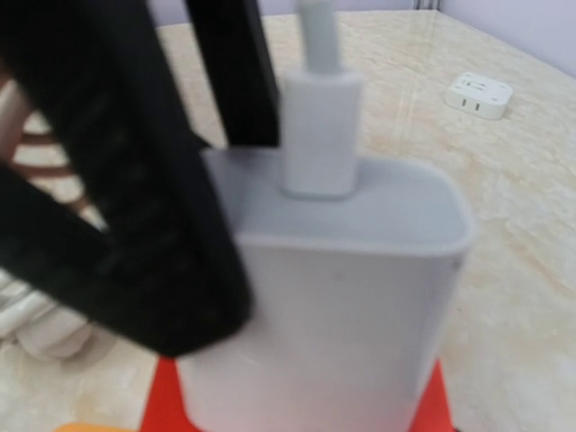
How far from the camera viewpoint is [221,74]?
7.5 centimetres

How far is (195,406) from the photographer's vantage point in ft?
0.236

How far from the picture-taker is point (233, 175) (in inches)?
2.62

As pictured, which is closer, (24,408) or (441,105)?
(24,408)

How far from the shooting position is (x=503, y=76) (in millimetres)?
482

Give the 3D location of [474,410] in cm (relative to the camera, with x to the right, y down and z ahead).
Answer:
(8.1, 8.2, 17.6)

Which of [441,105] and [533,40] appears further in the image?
[533,40]

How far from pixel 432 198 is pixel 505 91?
40.9 centimetres

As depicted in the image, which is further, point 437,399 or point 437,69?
point 437,69

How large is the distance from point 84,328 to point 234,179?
150 mm

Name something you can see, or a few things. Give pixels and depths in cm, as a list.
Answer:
- plug (342, 297): 5.5 cm

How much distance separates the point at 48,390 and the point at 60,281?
0.517 feet

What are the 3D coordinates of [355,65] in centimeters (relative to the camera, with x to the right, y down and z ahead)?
(7.7, -16.0, 46.9)

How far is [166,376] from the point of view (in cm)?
8.2

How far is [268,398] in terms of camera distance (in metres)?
0.065

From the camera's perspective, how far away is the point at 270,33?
541 mm

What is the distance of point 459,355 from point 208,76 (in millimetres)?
177

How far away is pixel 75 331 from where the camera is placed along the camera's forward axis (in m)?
0.178
